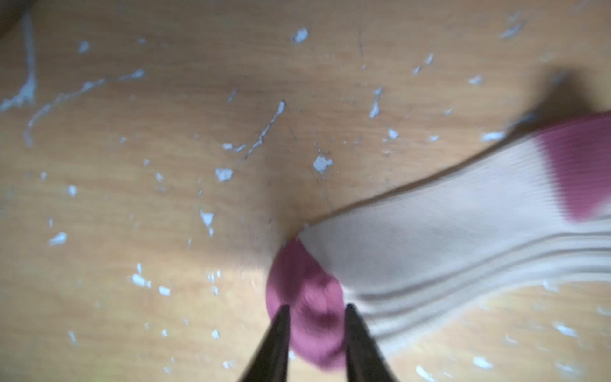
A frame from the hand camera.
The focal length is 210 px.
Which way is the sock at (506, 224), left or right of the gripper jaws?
Right.

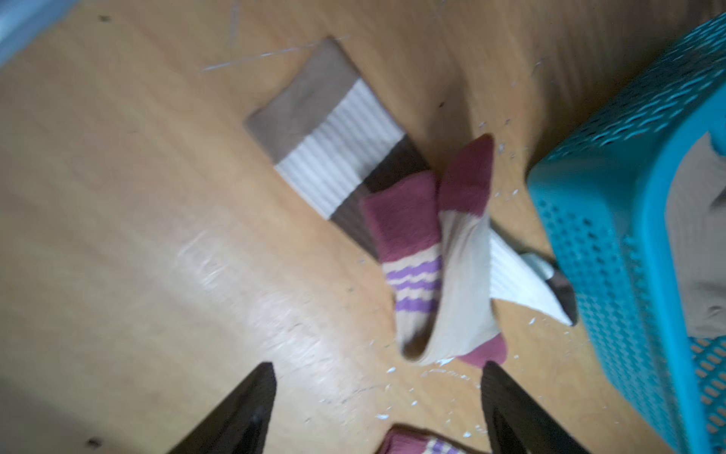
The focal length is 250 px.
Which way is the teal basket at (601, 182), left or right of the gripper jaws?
Right.

